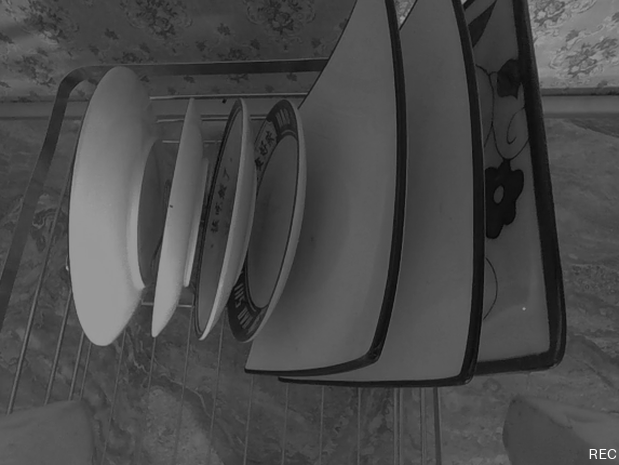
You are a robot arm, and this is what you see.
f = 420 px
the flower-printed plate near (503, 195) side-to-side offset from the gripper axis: right: 10.1cm
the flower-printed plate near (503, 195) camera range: 20.4cm
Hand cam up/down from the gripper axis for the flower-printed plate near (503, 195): up
